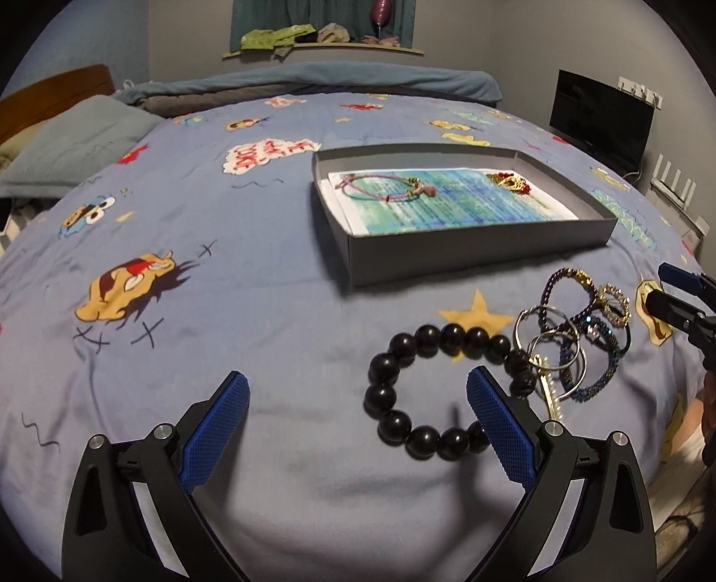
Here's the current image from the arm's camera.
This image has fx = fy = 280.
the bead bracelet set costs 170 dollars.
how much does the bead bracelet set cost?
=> the bead bracelet set costs 170 dollars.
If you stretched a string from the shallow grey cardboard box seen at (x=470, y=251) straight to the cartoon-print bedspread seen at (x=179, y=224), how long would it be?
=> Somewhere around 26.5 cm.
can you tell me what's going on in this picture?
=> a gripper is held over a bed with a cartoon-print cover, where several bracelets lie loose beside a shallow box with more jewellery in it.
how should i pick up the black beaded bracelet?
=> pinch a bead gently and lift slowly
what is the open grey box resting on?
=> the open grey box is resting on the bed.
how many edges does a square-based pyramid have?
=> eight edges
